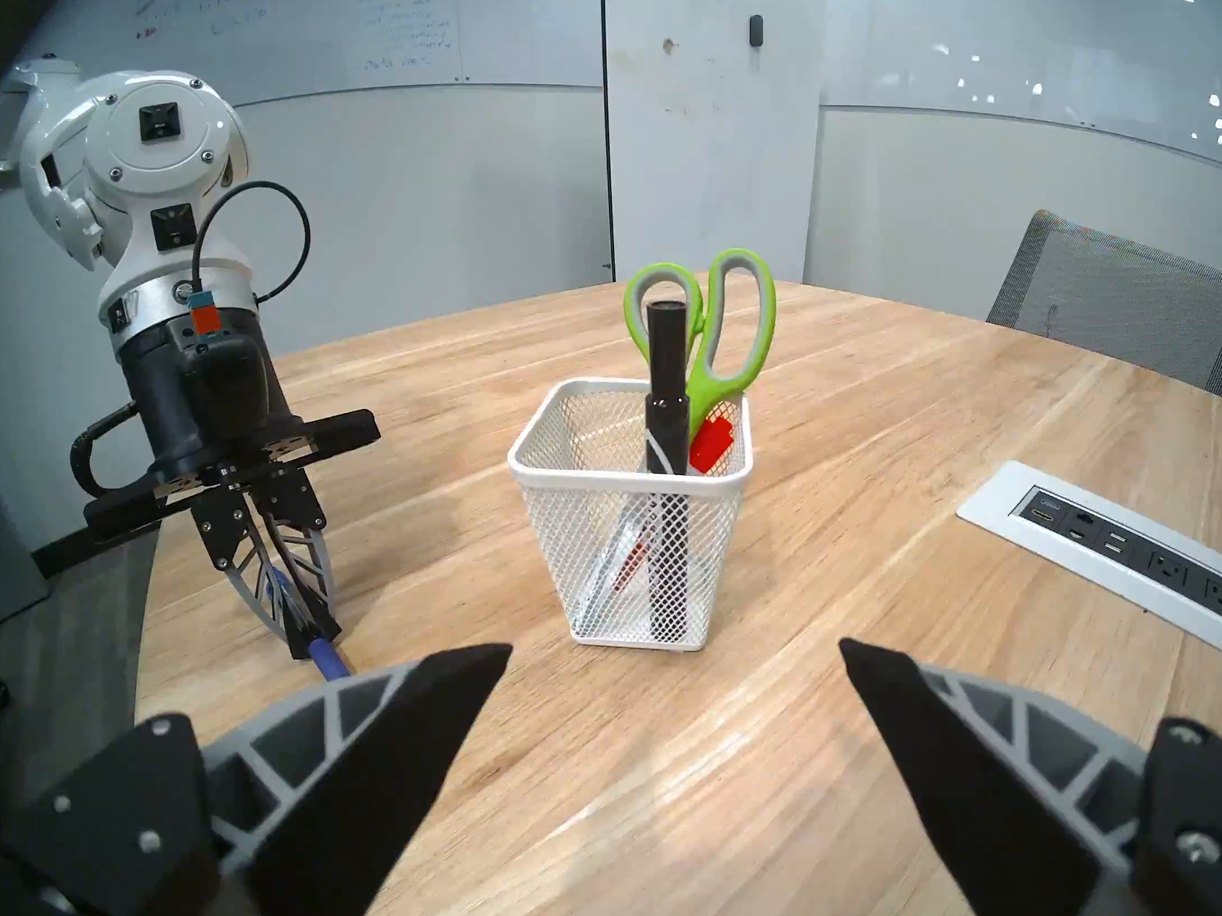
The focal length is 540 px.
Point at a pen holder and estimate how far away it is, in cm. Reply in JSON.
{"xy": [633, 542], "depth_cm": 22.2}
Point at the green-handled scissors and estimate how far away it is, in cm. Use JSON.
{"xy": [707, 388], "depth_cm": 25.7}
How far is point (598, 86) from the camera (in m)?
1.919
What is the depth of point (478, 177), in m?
1.809
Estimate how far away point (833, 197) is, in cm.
263.5
